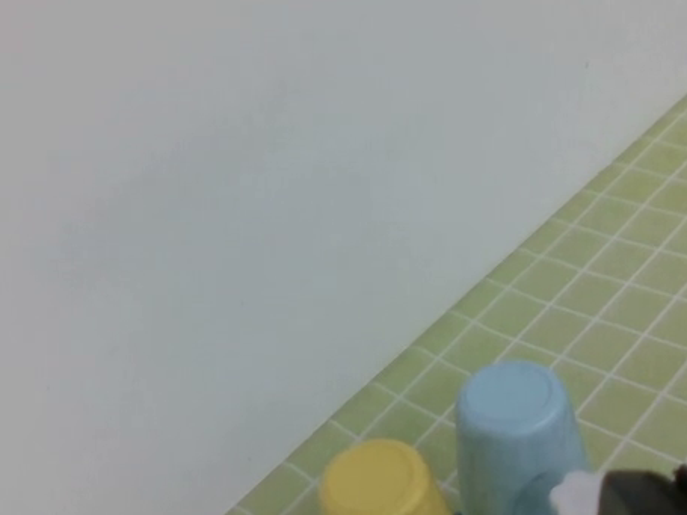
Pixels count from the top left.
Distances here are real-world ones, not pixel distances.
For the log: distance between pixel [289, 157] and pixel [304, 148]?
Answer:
Best guess: 1.4 cm.
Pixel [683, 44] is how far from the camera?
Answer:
96.1 cm.
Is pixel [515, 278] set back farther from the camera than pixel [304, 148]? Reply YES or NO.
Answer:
YES
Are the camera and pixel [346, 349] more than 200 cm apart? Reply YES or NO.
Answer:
NO
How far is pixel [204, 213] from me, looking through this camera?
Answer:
The camera is 58.0 cm from pixel [204, 213].
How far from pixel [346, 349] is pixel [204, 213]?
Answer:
Around 20.5 cm, point to point.
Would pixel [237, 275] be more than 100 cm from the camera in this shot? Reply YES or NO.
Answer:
NO
